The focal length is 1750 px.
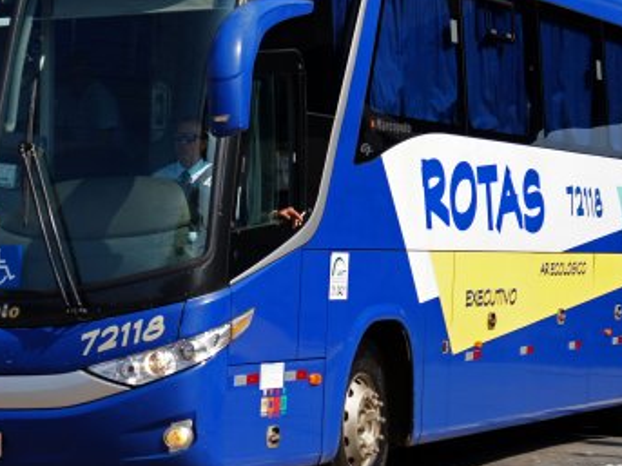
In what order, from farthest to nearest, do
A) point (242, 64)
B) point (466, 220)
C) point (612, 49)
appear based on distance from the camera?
point (612, 49)
point (466, 220)
point (242, 64)

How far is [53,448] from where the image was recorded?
9011 millimetres

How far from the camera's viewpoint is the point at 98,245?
9075mm

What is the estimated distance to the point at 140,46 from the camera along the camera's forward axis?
936 centimetres

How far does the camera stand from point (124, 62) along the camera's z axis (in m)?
9.35

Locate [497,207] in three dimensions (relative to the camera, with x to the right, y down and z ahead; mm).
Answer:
(1374, -188, 12984)

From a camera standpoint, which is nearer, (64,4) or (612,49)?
(64,4)

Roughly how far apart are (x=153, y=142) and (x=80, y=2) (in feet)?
3.12

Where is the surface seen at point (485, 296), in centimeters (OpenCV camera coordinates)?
(126, 46, 1281)

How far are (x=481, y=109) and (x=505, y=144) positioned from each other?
1.72ft

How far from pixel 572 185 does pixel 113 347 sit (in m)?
6.44

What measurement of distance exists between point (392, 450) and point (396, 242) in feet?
13.3

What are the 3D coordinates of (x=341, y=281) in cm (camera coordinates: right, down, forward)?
(18, 29, 1050)

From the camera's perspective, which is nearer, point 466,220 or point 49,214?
point 49,214

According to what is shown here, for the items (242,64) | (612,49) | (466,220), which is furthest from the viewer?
(612,49)

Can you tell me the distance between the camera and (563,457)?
1467cm

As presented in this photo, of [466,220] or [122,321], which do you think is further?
[466,220]

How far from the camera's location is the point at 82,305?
354 inches

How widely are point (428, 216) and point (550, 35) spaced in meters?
2.97

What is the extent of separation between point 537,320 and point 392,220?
2989 millimetres

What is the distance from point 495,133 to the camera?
1294cm

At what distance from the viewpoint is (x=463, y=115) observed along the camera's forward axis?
40.5 ft

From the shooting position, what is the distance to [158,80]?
9.31 meters
